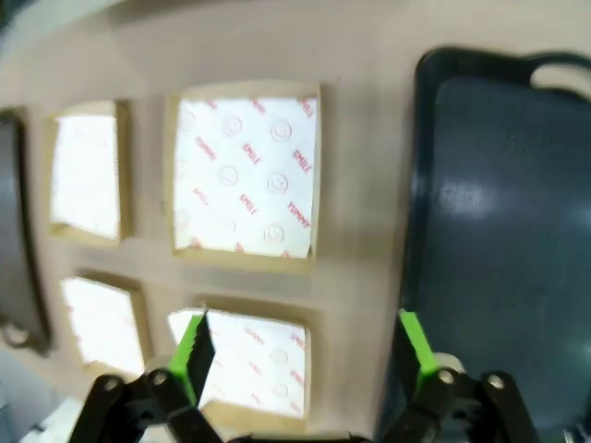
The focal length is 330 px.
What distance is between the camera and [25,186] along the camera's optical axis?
1.205 feet

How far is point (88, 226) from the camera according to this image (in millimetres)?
345

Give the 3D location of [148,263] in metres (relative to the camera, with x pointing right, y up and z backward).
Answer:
(-0.158, -0.036, -0.332)

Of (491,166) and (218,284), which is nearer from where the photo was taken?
(491,166)

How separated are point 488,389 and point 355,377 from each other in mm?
236

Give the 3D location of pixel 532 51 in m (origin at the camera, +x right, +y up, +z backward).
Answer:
(0.200, 0.152, -0.203)

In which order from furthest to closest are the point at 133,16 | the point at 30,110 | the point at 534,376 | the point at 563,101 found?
1. the point at 30,110
2. the point at 133,16
3. the point at 534,376
4. the point at 563,101

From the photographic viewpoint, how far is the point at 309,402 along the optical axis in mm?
322

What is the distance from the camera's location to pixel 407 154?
0.823 ft

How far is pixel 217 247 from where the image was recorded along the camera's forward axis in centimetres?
30.7

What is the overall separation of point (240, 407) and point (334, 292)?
0.186 metres

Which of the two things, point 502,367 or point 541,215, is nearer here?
point 541,215

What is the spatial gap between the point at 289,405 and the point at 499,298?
23.9 centimetres

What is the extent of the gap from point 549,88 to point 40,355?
2.427 ft

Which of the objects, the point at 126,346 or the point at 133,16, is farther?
the point at 126,346

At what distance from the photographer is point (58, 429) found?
502mm

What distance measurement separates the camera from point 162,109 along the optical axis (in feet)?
0.961

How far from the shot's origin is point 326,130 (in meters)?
0.263

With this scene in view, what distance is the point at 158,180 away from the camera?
0.308 meters

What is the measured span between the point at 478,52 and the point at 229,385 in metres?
0.395

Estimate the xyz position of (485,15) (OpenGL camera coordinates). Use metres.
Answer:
(0.159, 0.181, -0.207)

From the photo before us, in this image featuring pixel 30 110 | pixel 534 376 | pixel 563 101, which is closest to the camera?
pixel 563 101

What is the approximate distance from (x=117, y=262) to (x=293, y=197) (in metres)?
0.220
